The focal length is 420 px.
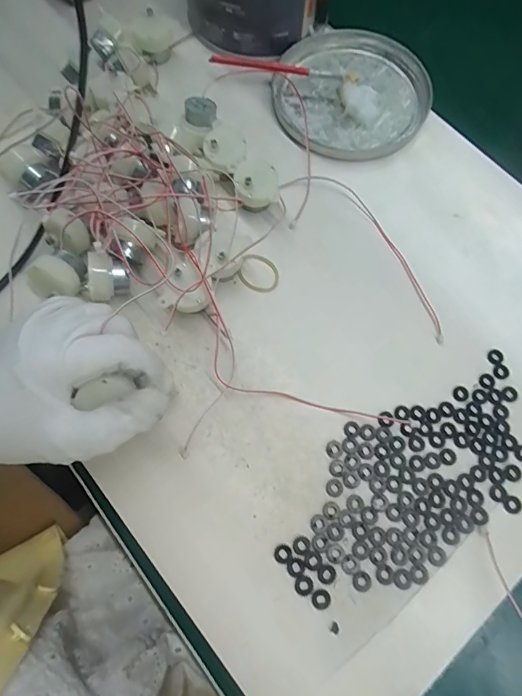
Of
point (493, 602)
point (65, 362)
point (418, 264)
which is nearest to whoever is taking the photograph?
point (65, 362)

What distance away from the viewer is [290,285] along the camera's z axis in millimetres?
303

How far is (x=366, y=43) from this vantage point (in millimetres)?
374

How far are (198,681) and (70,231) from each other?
31.9cm

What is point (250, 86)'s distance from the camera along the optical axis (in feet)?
1.137

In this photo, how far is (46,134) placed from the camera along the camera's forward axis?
29.7cm

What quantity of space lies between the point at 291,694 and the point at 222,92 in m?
0.405

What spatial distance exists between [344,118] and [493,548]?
335 millimetres

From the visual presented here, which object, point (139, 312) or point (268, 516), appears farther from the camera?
point (139, 312)

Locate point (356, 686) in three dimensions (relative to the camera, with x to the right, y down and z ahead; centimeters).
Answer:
(5.2, 18.3, 22.5)

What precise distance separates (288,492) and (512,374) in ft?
0.561

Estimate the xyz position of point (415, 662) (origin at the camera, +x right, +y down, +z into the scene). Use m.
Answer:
(0.085, 0.173, 0.228)

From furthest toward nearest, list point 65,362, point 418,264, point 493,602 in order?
point 418,264 > point 493,602 > point 65,362

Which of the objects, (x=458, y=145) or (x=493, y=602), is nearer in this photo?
(x=493, y=602)

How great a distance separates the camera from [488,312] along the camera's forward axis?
0.297 meters

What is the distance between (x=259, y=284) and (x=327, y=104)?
18.2 cm

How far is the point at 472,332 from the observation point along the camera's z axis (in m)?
0.292

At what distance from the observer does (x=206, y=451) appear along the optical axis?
0.852ft

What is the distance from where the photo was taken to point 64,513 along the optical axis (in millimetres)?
359

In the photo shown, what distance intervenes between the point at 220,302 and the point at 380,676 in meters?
0.240

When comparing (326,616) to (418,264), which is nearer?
(326,616)

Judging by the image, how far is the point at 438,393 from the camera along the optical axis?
0.277 metres

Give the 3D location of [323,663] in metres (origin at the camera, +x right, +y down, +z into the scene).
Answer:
(0.034, 0.173, 0.227)
